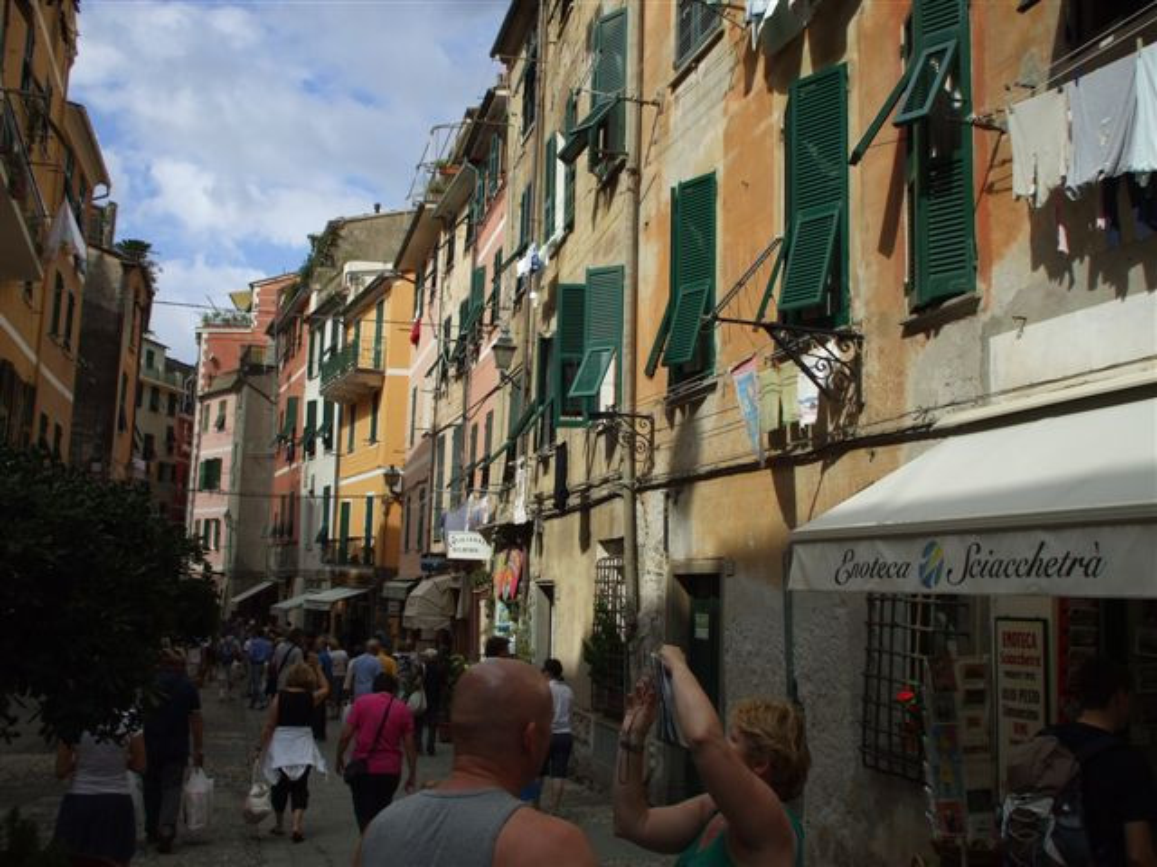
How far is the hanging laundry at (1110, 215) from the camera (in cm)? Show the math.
Endpoints: (1108, 178), (1109, 244)
Physical size: about 35.5 cm
Apparent size = sqrt((1109 - 1108)^2 + (244 - 178)^2) = 66 px
Focal length: about 1290 px
Distance from the camera = focal length * physical size / apparent size = 1290 * 35.5 / 66 = 693.9 cm
